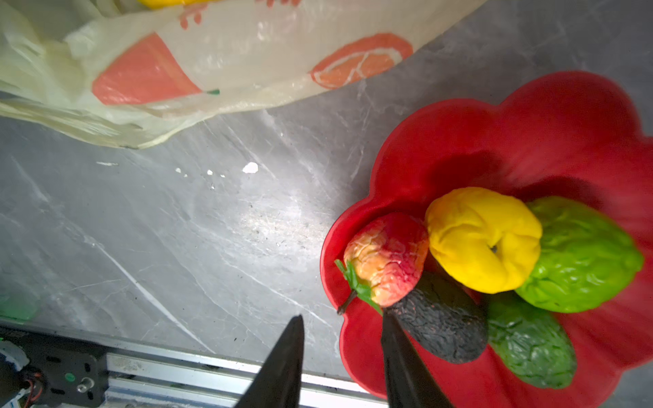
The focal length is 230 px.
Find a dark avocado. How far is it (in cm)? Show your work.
Location: (438, 313)
Edges: (421, 344), (467, 294)
Size in pixels = √((467 - 421)² + (344 - 294)²) = 68 px
Actual size ≈ 4.9 cm
Depth = focal length × actual size / size in pixels = 230 × 4.9 / 68 = 16.6 cm
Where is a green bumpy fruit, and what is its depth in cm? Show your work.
Location: (590, 261)
Edges: (574, 312), (589, 207)
Size in pixels = √((589 - 574)² + (312 - 207)²) = 106 px
Actual size ≈ 6.5 cm
Depth = focal length × actual size / size in pixels = 230 × 6.5 / 106 = 14.1 cm
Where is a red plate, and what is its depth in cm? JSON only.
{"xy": [558, 142], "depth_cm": 15.7}
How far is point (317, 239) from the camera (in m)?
0.207
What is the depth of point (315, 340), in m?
0.233
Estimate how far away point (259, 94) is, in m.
0.128
